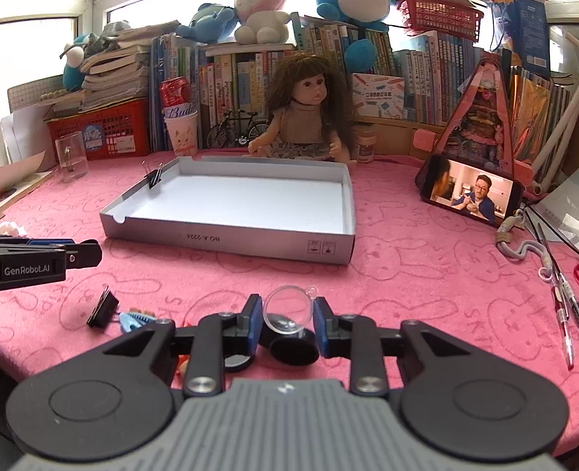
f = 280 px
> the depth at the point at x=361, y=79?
55.4 cm.
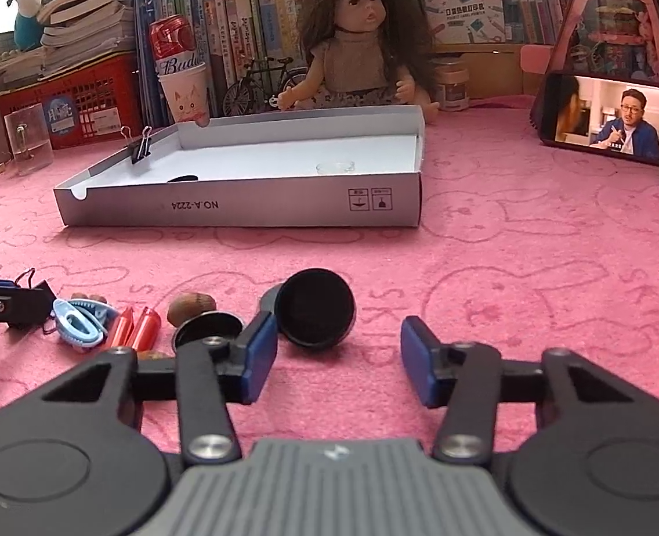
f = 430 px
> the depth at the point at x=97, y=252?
28.7 cm.
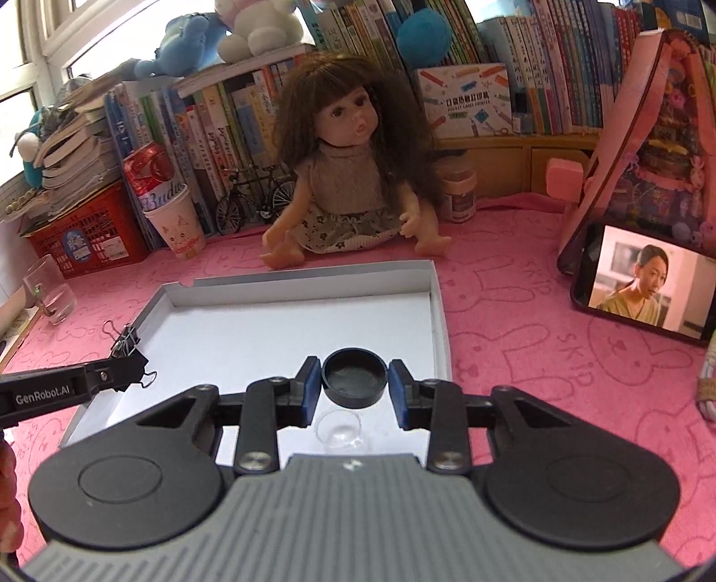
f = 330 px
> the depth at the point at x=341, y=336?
28.3 cm.
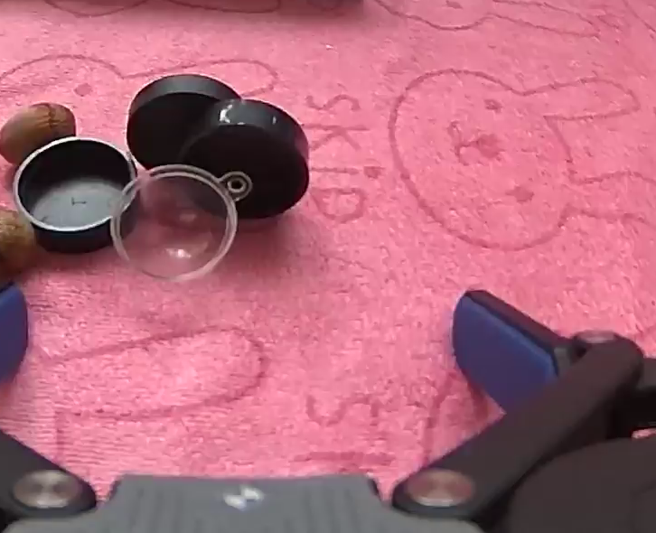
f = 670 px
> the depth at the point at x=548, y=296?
18.0 cm.
